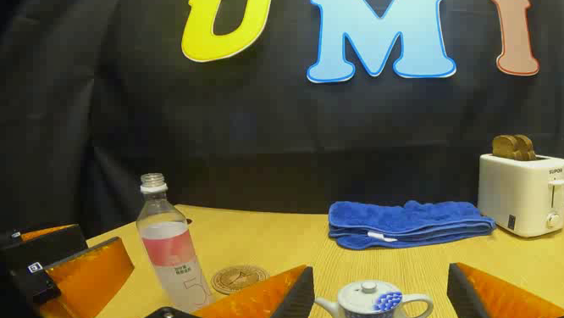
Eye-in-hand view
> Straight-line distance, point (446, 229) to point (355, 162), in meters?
I'd say 0.293 meters.
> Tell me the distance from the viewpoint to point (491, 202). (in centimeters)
The depth is 45.0 centimeters.
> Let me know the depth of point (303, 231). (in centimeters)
58.4 centimeters from the camera.
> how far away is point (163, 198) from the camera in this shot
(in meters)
Depth: 0.283 meters.
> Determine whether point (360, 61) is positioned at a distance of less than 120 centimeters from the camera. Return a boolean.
true
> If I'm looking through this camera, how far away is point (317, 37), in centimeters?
Roughly 64.9 centimeters from the viewpoint.
